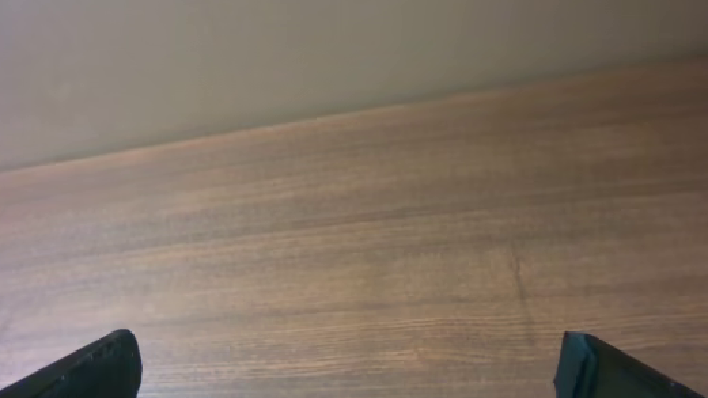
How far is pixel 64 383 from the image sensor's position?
0.071 meters

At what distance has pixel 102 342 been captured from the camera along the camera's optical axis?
0.084 metres

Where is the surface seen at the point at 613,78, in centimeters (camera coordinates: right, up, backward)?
(31.6, 14.7, -52.9)

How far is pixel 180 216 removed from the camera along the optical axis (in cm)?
47.8

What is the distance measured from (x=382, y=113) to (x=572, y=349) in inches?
19.73

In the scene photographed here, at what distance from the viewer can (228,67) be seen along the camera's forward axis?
580mm

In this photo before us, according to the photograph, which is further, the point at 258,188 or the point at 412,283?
the point at 258,188

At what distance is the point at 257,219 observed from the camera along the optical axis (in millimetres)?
445

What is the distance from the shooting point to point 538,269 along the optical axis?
1.065ft

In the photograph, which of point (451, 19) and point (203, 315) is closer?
point (203, 315)

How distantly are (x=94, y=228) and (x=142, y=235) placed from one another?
74 mm

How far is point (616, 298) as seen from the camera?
29.3 cm

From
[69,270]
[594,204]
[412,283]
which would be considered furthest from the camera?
[69,270]

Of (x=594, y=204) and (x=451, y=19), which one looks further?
(x=451, y=19)

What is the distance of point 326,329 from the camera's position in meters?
0.320

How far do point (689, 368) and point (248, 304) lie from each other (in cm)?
29.6

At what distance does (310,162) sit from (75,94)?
36.7 centimetres

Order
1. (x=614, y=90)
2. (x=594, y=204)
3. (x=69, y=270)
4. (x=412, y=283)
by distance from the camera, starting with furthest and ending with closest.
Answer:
(x=614, y=90) → (x=69, y=270) → (x=594, y=204) → (x=412, y=283)

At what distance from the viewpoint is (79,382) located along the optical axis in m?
0.075

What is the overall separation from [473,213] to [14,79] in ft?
2.083

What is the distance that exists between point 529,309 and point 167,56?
52.5 cm

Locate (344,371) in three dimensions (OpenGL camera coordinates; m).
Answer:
(-0.006, -0.113, -0.291)

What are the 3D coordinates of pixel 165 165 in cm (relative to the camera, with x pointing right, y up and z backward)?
(-25.1, 4.5, -58.5)
